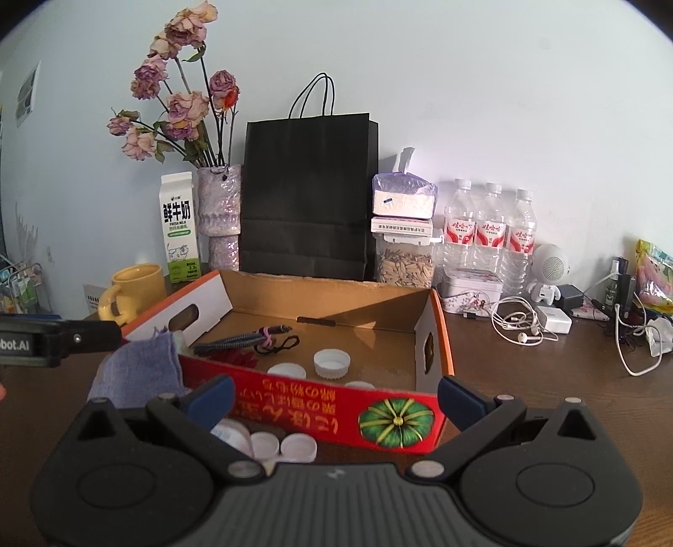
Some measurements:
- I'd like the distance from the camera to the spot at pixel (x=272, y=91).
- 567 mm
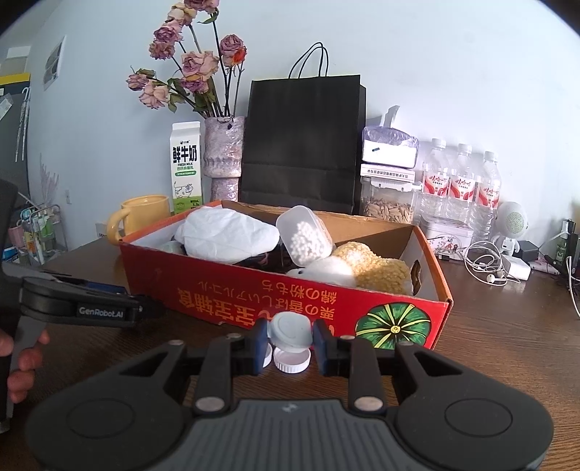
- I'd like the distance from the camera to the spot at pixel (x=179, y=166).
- 564 mm
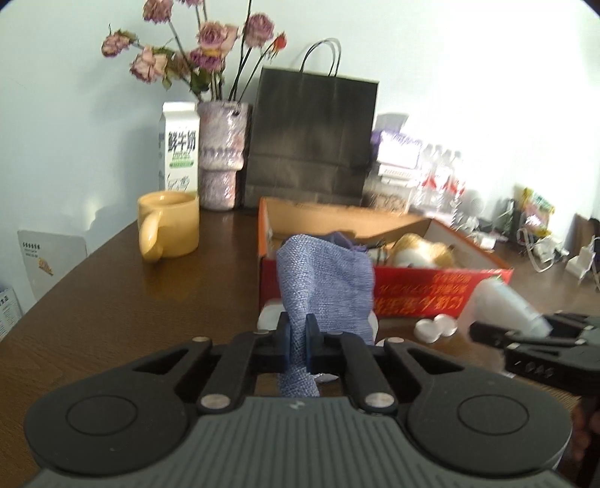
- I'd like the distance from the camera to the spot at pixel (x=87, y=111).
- 565 mm
